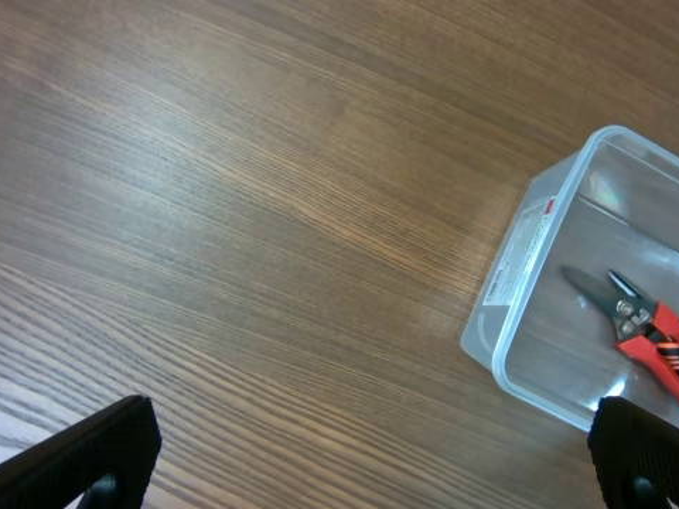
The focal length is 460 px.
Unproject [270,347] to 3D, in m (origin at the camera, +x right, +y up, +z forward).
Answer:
(-0.051, -0.070, 0.351)

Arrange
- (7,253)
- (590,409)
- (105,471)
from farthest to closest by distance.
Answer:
(590,409), (7,253), (105,471)

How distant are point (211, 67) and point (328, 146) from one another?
10.7cm

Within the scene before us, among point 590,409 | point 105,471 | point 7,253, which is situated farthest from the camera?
point 590,409

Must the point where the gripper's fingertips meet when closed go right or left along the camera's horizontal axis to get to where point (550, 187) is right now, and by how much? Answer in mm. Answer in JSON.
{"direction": "right", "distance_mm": 137}

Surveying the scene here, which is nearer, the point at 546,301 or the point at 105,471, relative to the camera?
the point at 105,471

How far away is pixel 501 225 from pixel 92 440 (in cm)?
34.4

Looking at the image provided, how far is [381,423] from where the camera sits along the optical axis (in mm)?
354

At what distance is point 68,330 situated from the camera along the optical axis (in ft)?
1.122

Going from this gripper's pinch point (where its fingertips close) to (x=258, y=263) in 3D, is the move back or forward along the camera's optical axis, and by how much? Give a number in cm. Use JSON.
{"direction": "forward", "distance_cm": 25.9}

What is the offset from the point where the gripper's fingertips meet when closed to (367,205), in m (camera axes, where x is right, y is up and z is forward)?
(0.015, 0.072, 0.267)

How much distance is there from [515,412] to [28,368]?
0.365 m

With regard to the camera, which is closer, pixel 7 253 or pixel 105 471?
pixel 105 471

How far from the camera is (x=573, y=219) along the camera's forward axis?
1.222 ft

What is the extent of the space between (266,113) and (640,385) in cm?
38.3

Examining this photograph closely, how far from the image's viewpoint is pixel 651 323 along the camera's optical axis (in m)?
0.349

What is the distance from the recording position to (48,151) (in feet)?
1.142

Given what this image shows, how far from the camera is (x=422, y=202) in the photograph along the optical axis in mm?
366

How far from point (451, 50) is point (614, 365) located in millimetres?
299

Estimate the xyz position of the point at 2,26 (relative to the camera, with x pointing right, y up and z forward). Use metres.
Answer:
(-0.242, 0.165, 0.351)

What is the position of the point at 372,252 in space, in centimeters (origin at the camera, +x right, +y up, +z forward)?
(2.7, 0.2, 36.0)

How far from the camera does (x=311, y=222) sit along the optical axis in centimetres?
35.8

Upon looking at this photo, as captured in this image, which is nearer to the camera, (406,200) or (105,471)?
(105,471)

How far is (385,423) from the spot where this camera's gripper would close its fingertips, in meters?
0.278

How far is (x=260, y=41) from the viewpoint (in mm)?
364

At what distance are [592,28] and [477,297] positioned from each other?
10.25 inches

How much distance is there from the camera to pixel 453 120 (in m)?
0.371
